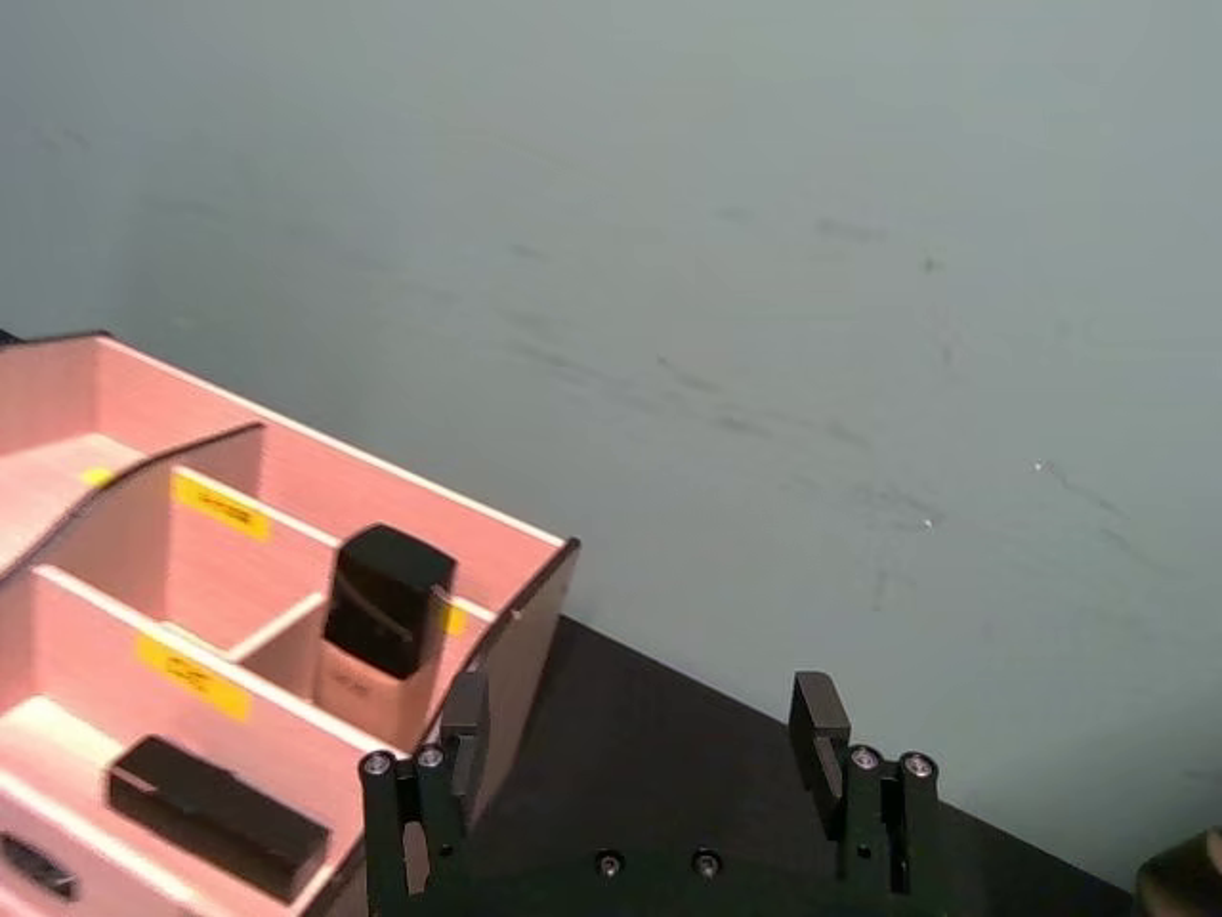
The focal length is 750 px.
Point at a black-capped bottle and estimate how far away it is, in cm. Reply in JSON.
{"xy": [382, 612], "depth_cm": 26.1}
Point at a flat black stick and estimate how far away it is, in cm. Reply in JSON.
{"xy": [210, 816], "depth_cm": 24.7}
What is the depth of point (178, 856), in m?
0.25
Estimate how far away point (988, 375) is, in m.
0.39
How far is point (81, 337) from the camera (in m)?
0.37
